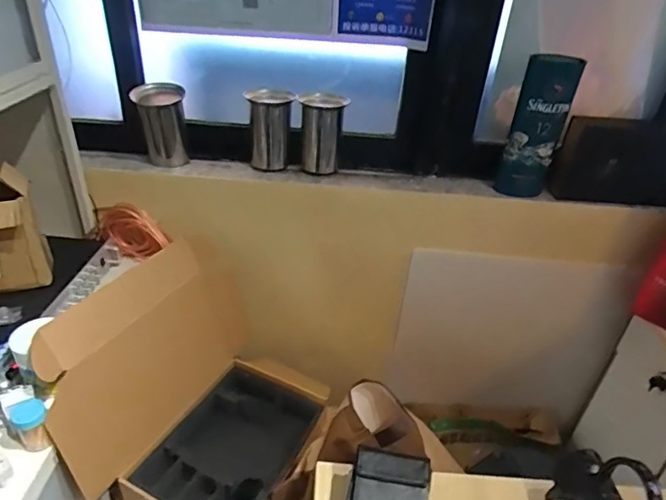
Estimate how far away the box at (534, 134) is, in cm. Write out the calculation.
Endpoints: (559, 54), (512, 196)
Real size ~ 32.4 cm
Size in the image = sqrt((559 - 512)**2 + (196 - 54)**2) = 150 px
Focal length ~ 480 px
Distance = focal length * real size / size in the image = 480 * 32.4 / 150 = 103.7 cm
